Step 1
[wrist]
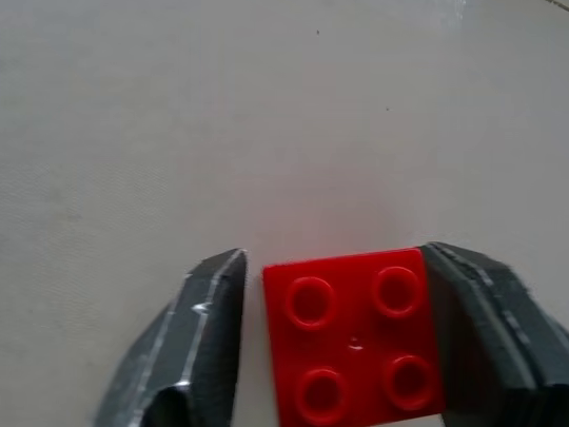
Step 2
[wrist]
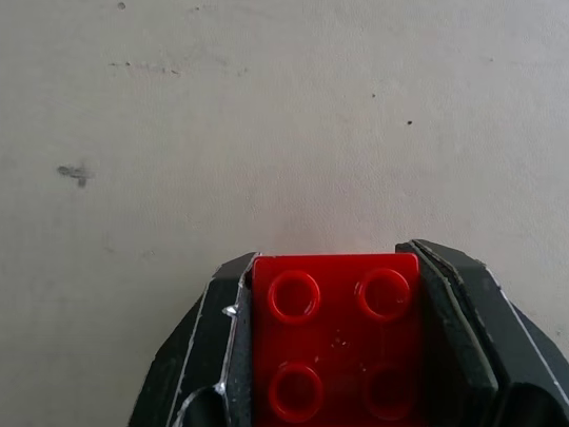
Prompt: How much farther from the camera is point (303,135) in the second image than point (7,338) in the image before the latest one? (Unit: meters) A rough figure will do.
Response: 0.02

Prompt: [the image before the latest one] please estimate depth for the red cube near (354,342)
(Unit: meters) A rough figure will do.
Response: 0.09

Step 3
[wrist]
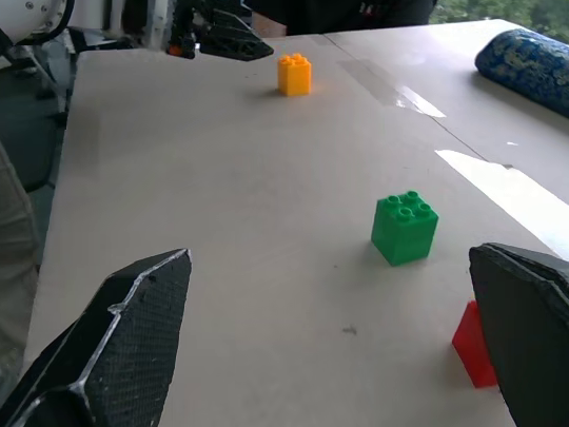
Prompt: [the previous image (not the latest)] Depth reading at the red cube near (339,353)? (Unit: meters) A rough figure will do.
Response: 0.07

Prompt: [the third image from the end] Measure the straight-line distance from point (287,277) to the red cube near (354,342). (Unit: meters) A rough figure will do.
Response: 0.02

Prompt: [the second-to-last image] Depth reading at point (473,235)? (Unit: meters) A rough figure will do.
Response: 0.11

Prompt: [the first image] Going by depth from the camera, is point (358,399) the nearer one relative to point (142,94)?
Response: yes

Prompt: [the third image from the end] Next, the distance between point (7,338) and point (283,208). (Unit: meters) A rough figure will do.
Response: 0.07

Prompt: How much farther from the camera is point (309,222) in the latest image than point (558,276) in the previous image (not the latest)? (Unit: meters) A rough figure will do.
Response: 0.21

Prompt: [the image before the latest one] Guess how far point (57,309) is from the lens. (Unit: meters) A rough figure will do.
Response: 0.10

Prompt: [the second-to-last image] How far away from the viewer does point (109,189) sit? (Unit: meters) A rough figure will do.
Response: 0.11

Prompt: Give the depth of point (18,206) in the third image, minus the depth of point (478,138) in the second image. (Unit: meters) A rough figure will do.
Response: 0.71

